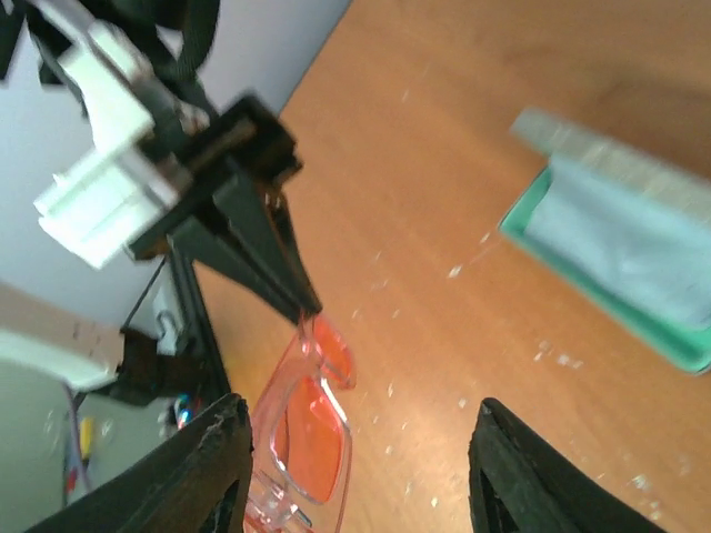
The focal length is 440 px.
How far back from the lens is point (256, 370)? The depth is 544 millimeters.
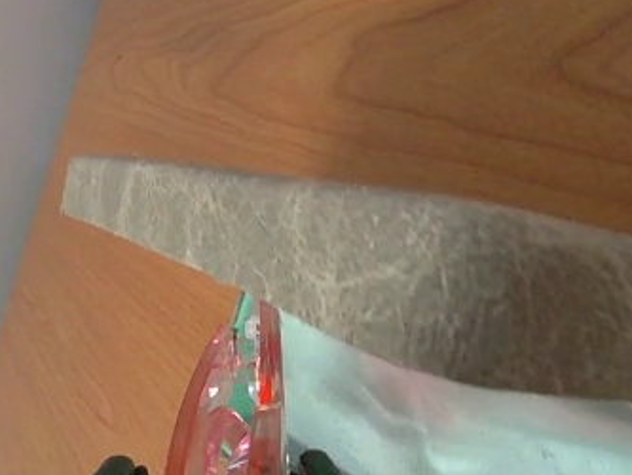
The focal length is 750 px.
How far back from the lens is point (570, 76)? The depth is 174 millimeters.
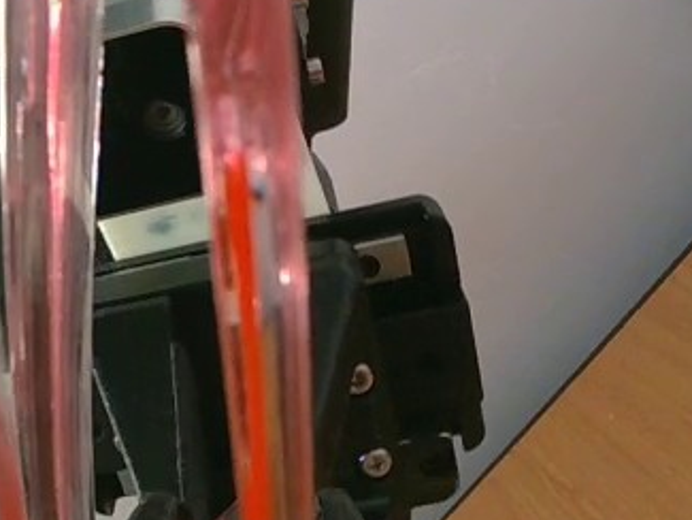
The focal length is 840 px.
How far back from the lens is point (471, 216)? The depth is 736 millimeters.
